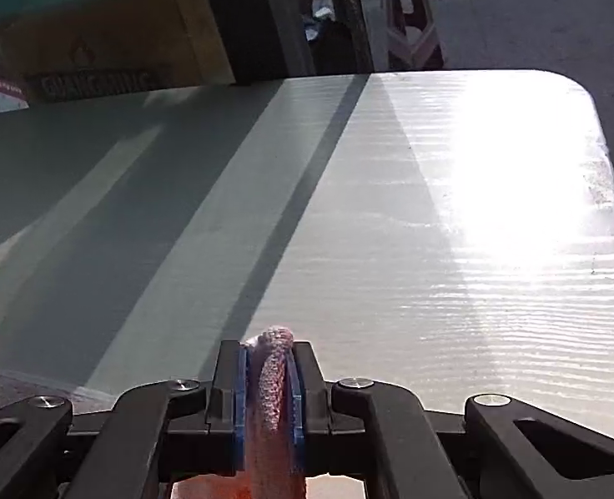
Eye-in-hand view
Operator: What depth does the camera see the point at [538, 36] at (millimetres)? Just the number.
Robot: 2039
Operator: What's the depth of the point at [235, 388] in this frame (millimetres)? Just the number.
Robot: 110
Operator: Estimate, in the real 3D scene, the distance from the point at [188, 172] to the point at [186, 78]. Answer in millimetres. Just the number.
Robot: 248
Operator: Report the depth value at the point at [448, 170]. Answer in millimetres. Just the number.
Robot: 365
Operator: How far is the point at [195, 0] beyond the point at [188, 172] as seen from the camera (millimetres)? Just the number.
Robot: 172
Operator: Of the point at [186, 78] and the point at [391, 298], which sits deeper in the scene?
Robot: point at [186, 78]
